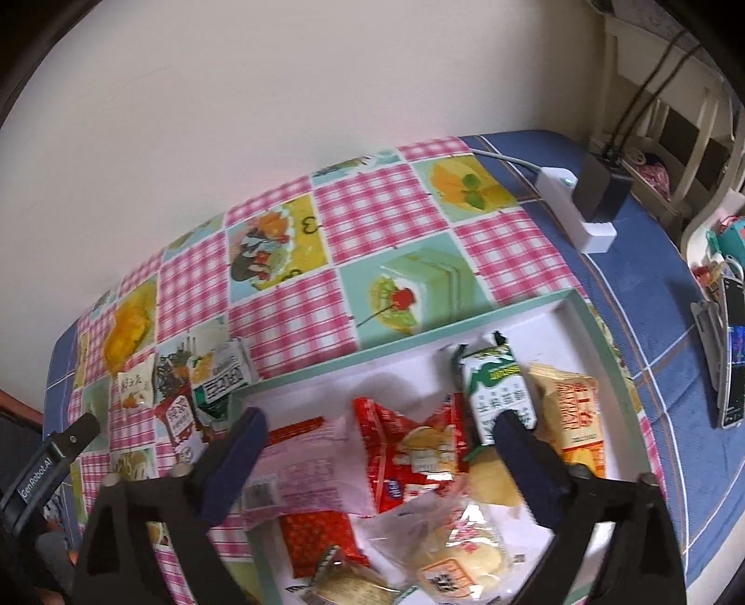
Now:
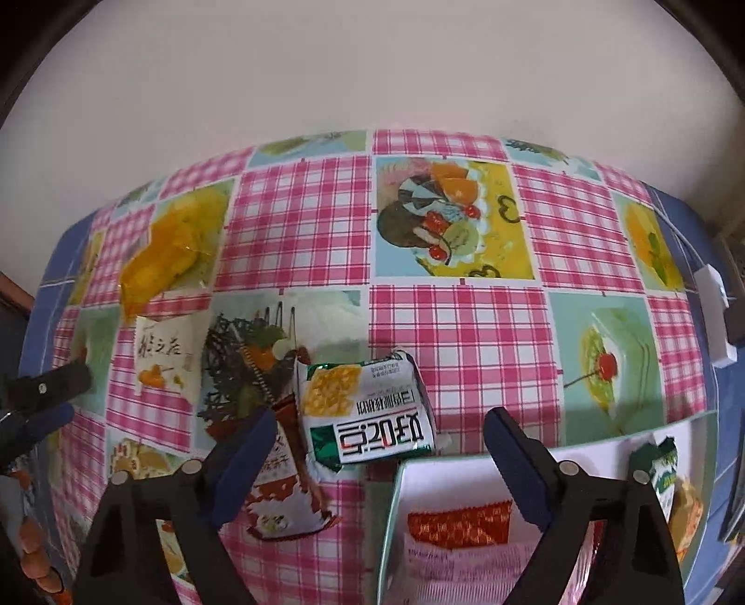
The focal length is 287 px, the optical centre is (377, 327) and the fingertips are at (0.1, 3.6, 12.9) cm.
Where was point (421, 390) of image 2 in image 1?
[246, 354]
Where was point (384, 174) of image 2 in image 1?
[232, 239]
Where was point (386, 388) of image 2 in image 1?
[224, 357]
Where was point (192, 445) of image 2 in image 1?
[155, 436]
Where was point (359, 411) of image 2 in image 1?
[213, 374]
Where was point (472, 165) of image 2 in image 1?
[285, 206]
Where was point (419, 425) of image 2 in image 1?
[240, 371]
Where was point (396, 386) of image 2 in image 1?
[228, 355]
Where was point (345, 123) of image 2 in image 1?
[211, 211]
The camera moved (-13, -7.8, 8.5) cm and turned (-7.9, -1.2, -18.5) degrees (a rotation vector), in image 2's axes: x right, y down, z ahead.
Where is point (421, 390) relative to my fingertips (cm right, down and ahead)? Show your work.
Same point in image 1: (246, 354)
Lens distortion: too large to triangulate
Depth by eye ≈ 14.3 cm
Right of the camera = (x - centre x) · depth / focal length = (421 - 377) · 14.3 / 287 = 2.2 cm
Down from the camera = (y - centre y) · depth / focal length = (390 - 327) · 14.3 / 287 = 3.1 cm
Offset = (right, down, depth) - fingertips = (2.2, 3.1, 14.3) - (0.1, 3.6, 12.9) = (2.1, -0.5, 1.4) cm
Is that point where the fingertips would close? maybe
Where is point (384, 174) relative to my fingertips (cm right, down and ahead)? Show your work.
Same point in image 1: (232, 239)
Lens distortion: too large to triangulate
Depth by eye ≈ 21.4 cm
Right of the camera ≈ 0.6 cm
Down from the camera ≈ -12.8 cm
Offset = (right, down, depth) - fingertips = (0.6, -12.8, 21.4) - (0.1, 3.6, 12.9) = (0.5, -16.4, 8.5) cm
Is that point where the fingertips would close? no
